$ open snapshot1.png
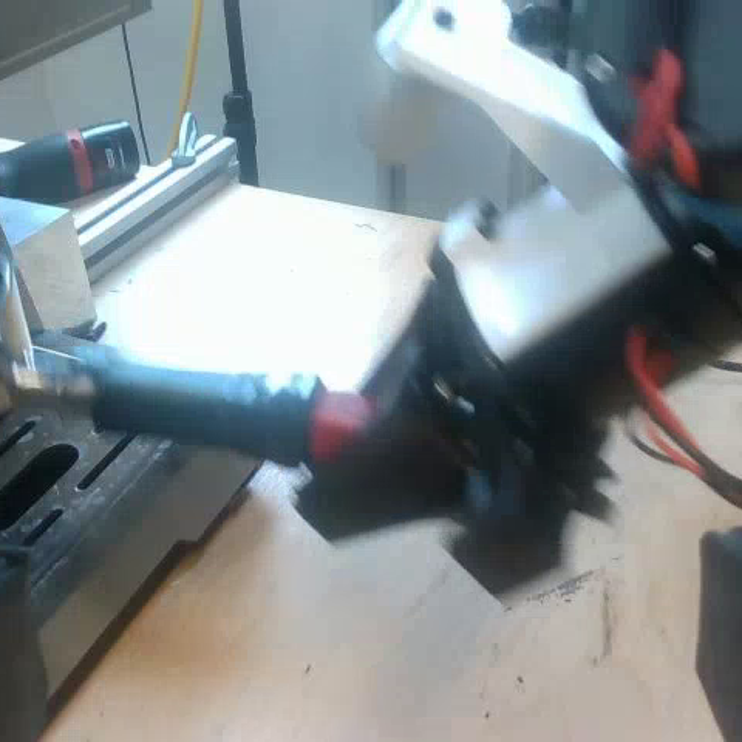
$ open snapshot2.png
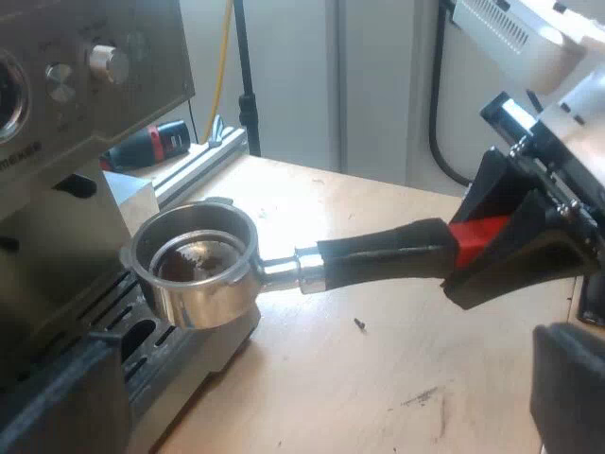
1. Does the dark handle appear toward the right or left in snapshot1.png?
Left.
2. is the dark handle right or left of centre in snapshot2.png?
Right.
